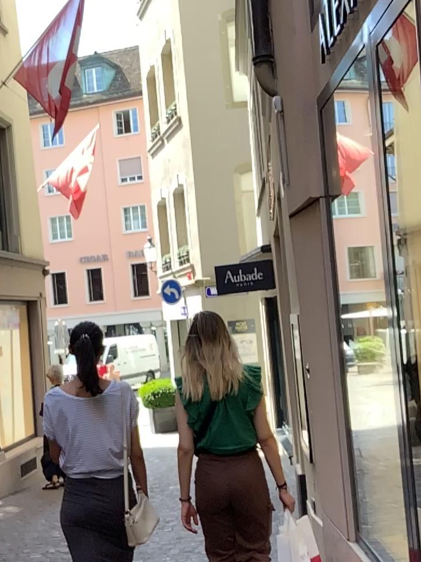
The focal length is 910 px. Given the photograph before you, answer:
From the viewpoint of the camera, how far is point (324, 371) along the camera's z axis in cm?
461

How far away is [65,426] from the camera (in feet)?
13.0

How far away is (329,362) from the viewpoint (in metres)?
4.59

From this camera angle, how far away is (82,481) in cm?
392

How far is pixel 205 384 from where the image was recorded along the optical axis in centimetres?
405

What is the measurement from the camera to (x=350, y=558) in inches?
175

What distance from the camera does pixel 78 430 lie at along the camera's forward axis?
12.9 ft

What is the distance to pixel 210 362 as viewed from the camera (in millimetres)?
4052

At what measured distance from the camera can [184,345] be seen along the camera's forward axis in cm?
415
